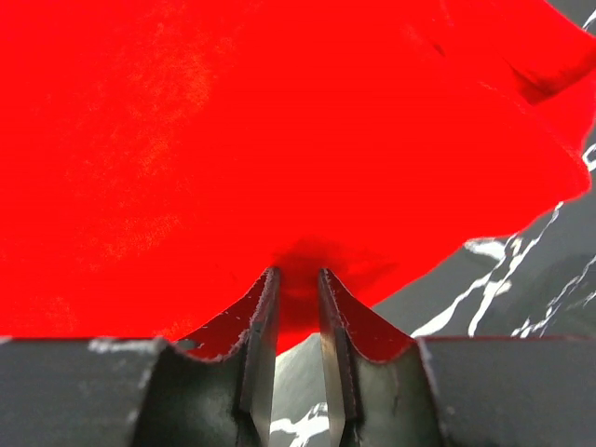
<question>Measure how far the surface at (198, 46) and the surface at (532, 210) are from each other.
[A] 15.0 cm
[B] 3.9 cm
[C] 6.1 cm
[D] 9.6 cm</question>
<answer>A</answer>
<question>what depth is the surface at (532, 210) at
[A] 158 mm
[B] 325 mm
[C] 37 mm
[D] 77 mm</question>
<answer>A</answer>
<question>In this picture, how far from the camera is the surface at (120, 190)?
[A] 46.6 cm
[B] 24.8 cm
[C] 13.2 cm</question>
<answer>C</answer>
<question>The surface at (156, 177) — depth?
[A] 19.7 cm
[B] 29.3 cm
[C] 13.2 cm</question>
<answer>C</answer>
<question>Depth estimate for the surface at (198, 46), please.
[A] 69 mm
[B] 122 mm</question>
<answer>B</answer>
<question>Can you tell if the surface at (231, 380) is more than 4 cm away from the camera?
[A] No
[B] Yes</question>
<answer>B</answer>
